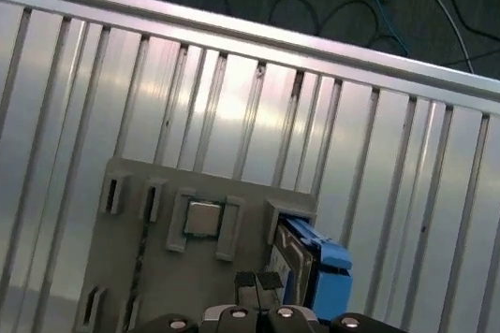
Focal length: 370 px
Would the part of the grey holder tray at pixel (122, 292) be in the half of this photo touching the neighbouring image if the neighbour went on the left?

yes

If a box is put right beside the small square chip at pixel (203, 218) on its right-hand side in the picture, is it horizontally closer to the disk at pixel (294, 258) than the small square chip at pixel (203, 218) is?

yes

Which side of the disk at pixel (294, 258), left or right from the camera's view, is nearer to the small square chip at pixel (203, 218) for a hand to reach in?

left

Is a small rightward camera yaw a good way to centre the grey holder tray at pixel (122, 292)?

no

